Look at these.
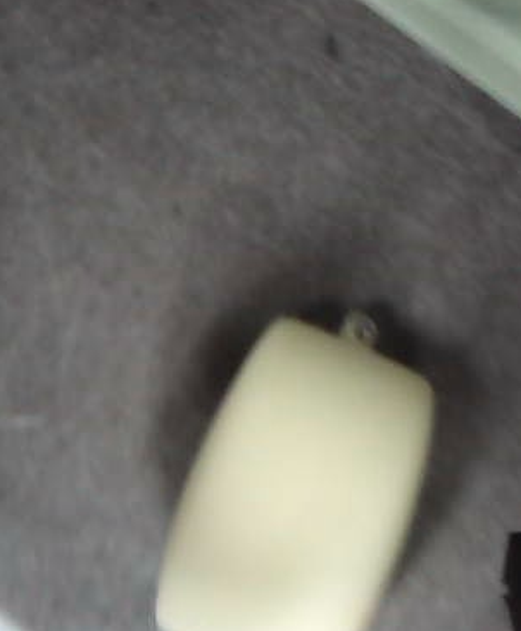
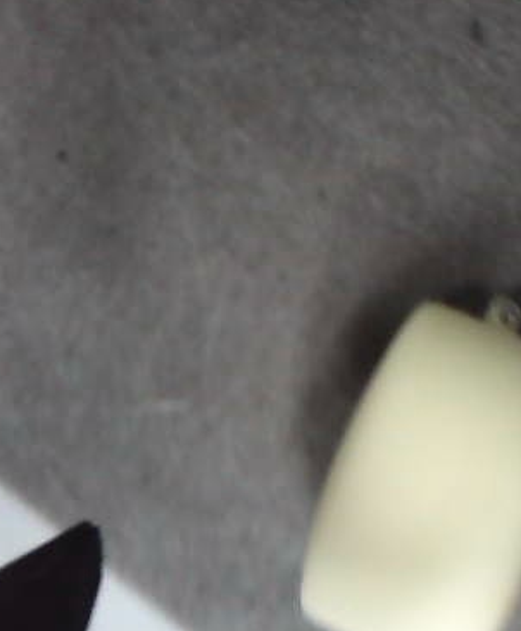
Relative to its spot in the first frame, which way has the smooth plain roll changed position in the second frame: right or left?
Right.
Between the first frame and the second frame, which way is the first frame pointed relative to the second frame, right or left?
Right.
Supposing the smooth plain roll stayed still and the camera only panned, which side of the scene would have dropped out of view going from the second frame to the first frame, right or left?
Left.
